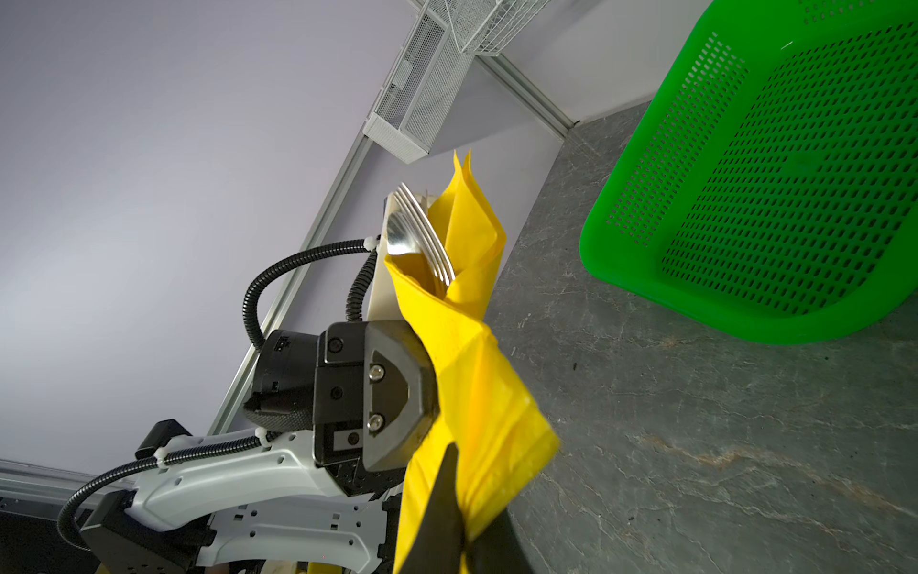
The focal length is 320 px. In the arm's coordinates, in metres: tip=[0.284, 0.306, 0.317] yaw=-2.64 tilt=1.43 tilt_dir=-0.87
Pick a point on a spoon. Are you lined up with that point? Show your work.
Spoon: pixel (399, 238)
Going straight down, the gripper lands at: (833, 571)
Error right in the picture ≈ -0.009 m
Error up in the picture ≈ 0.092 m
Picture right, in the arm's axes = (cos(yaw), sin(yaw)) = (cos(-2.64), sin(-2.64)) = (-0.877, -0.481)
Picture up, in the arm's axes = (-sin(yaw), cos(yaw)) = (0.481, -0.877)
Move = error right × picture right + error up × picture up = -0.009 × (-0.877, -0.481) + 0.092 × (0.481, -0.877) = (0.052, -0.076) m
New position = tip + move = (0.284, 0.306) + (0.052, -0.076) = (0.336, 0.230) m
Distance to move = √(0.052² + (-0.076)²) = 0.092 m
Lined up (within 0.02 m)? 0.092 ≥ 0.02, so no
